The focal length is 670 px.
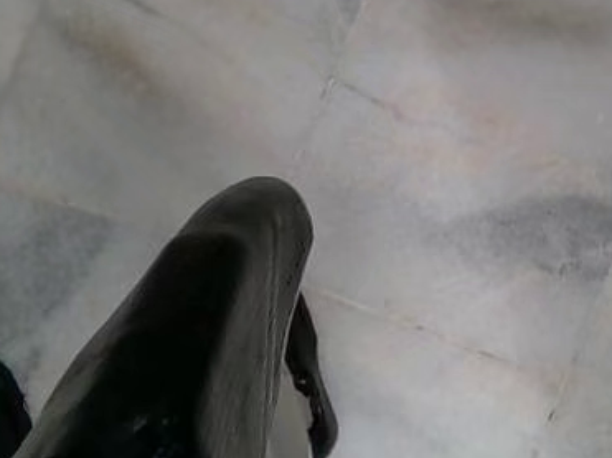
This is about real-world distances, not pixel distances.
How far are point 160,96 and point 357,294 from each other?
0.267 meters

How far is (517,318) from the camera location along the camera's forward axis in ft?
2.108

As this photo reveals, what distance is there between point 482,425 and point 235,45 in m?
0.440

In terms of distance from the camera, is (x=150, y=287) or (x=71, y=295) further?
(x=71, y=295)

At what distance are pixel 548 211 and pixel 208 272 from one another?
0.613 m

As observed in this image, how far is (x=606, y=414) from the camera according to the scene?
64.2cm

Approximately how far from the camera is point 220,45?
639mm

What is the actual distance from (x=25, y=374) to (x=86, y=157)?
213 millimetres

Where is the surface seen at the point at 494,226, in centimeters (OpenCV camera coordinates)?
(18.4, -0.2, 63.7)

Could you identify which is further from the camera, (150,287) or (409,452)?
(409,452)

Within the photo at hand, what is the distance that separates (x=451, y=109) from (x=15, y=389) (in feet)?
1.598

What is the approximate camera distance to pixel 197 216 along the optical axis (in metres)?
0.088

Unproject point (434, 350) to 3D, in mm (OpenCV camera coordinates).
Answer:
(126, 117, 651)

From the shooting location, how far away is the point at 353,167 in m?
0.641

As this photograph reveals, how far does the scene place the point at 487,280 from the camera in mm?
641

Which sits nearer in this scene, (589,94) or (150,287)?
(150,287)

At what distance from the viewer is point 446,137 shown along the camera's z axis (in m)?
0.633

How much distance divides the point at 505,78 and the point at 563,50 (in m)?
0.065

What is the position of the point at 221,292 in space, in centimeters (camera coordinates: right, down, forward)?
(-0.8, 0.6, 7.0)

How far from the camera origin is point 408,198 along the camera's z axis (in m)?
0.640

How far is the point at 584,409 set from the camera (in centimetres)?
64.4
